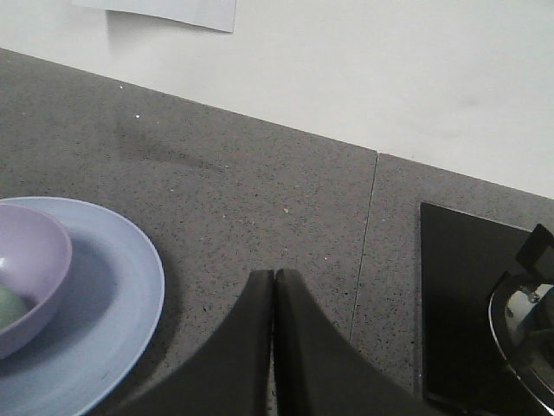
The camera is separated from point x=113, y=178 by 18 inches.
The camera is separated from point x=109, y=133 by 21 inches.
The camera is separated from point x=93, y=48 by 25 inches.
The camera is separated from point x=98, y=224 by 15 inches.
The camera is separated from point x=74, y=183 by 17 inches.
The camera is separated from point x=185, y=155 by 20 inches.
